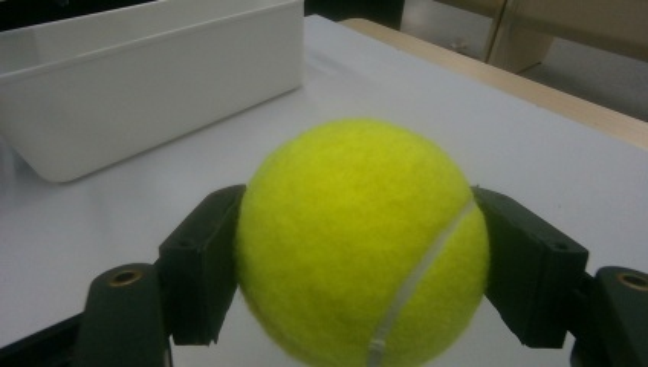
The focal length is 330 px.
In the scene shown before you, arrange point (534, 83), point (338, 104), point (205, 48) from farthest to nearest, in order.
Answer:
point (534, 83), point (338, 104), point (205, 48)

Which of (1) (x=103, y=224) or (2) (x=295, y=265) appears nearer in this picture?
(2) (x=295, y=265)

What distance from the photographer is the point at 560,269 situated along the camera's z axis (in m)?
0.065

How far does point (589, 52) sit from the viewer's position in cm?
211.7

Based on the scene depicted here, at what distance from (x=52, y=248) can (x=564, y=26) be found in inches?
72.45

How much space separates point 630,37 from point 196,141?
1.720 metres

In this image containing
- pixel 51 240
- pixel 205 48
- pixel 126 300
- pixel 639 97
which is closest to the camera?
pixel 126 300

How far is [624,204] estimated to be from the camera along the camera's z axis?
0.250 meters

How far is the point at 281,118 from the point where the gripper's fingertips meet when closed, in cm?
24.5

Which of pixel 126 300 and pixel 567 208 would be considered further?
pixel 567 208

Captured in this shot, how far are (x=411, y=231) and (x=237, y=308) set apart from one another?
0.530 ft

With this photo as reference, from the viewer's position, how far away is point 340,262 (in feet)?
0.203

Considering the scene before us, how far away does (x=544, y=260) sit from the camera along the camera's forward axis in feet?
0.215

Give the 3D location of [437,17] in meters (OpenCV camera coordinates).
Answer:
(0.929, -1.343, 2.682)

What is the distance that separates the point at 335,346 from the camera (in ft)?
0.219

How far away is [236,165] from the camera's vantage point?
288mm

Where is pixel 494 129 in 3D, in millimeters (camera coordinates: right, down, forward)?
(167, -53, 324)

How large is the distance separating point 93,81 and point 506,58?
1955mm

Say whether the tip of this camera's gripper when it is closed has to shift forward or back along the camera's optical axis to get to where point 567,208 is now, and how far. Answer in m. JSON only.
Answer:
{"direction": "forward", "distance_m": 0.135}

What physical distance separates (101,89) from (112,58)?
25 millimetres

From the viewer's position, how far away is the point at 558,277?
6.5 cm

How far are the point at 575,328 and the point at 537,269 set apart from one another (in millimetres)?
13

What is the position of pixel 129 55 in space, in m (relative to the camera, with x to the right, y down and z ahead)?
(-0.147, -0.096, 0.249)

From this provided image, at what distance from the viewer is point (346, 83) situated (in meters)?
0.395

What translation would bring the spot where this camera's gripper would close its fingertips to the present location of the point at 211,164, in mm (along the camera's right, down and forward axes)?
(-106, -23, 178)

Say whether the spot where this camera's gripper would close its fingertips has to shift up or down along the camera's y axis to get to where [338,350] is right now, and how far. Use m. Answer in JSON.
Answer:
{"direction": "down", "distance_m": 0.028}
